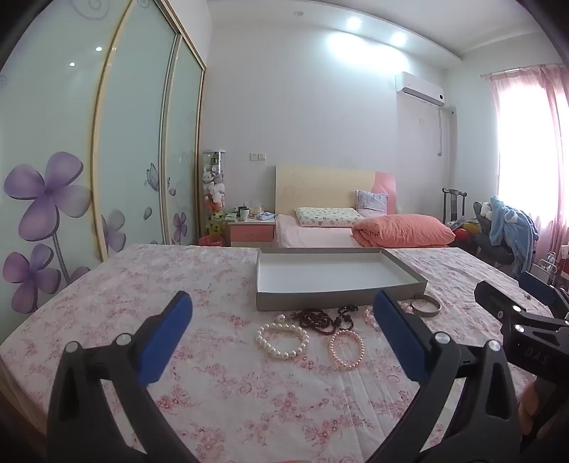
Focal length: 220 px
the surface at x=239, y=72 z-depth	2005 millimeters
the wardrobe near x=125, y=142 z-depth	919 millimeters
the shallow grey box near x=265, y=301 z-depth	324 millimeters
the wide silver cuff near x=425, y=307 z-depth	322 millimeters
